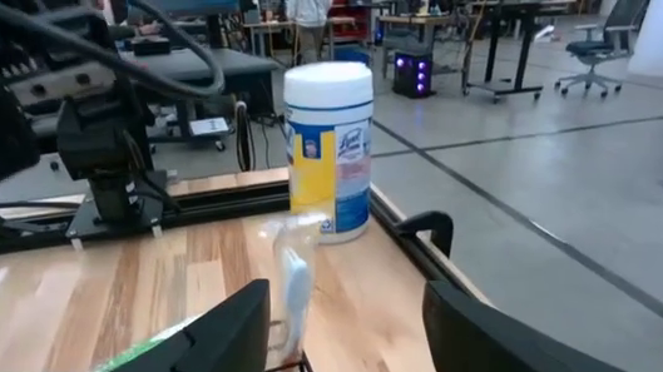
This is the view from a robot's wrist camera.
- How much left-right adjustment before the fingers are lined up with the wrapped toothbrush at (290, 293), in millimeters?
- left: 19 millimeters
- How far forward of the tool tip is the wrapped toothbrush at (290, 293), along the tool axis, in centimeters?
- roughly 7.2 centimeters
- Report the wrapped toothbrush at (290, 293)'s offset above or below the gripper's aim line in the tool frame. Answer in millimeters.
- down: 40 millimeters
